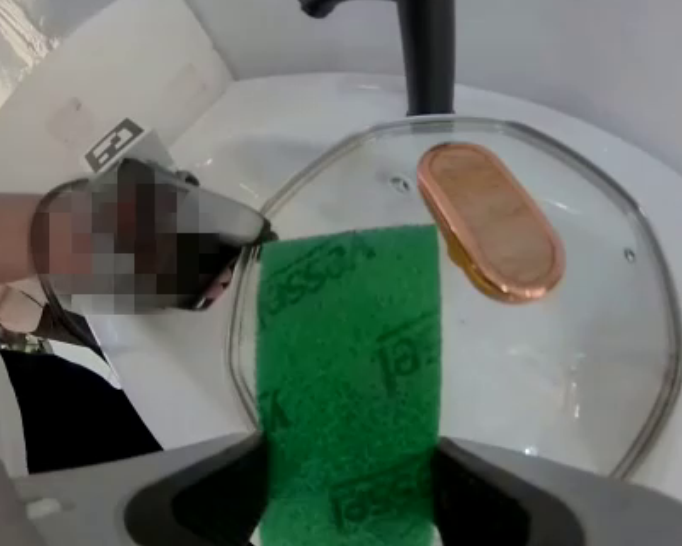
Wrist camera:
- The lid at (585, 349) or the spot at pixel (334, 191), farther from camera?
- The spot at pixel (334, 191).
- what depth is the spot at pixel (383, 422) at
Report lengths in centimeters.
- 9.0 cm.
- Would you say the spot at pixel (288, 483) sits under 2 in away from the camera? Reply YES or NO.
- NO.
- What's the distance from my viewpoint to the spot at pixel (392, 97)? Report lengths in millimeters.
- 247 mm.
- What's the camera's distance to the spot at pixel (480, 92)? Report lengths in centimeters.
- 21.5 cm.
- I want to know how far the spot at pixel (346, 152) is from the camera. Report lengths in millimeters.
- 221 mm.
